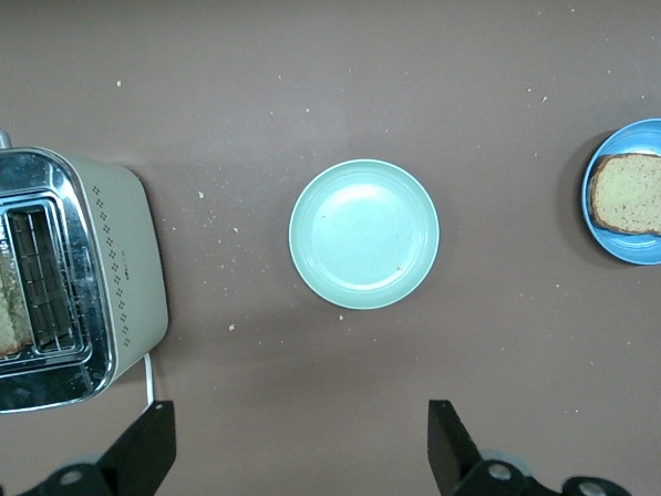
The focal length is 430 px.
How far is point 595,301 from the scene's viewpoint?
61.2 centimetres

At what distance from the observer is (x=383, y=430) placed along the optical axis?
615 mm

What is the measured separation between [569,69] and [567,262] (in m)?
0.27

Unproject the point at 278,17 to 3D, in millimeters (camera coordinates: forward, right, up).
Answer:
(560, -68, 303)

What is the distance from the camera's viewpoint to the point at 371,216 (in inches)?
22.97

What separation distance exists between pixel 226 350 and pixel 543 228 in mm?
475

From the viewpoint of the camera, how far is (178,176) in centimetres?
57.3

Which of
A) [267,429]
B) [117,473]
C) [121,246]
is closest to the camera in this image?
[117,473]

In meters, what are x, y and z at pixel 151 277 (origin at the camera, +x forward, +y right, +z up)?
(0.528, -0.221, -0.036)

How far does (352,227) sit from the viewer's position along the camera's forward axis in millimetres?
584

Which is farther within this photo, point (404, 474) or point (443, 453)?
point (404, 474)

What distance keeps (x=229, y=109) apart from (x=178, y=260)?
8.46 inches

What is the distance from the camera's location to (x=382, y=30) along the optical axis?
1.861ft

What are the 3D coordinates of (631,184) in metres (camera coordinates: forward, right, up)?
(0.566, 0.401, 0.085)

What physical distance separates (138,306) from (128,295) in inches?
1.08

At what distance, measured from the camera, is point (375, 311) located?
600mm

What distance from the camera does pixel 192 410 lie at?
0.60m

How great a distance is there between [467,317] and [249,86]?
1.427ft

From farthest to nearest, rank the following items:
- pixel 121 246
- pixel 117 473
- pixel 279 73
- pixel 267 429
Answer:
pixel 267 429 > pixel 279 73 > pixel 121 246 > pixel 117 473

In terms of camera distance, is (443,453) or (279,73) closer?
(443,453)

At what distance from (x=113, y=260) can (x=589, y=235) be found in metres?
0.61

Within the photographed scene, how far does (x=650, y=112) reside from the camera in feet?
1.94

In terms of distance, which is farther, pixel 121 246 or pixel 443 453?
pixel 121 246
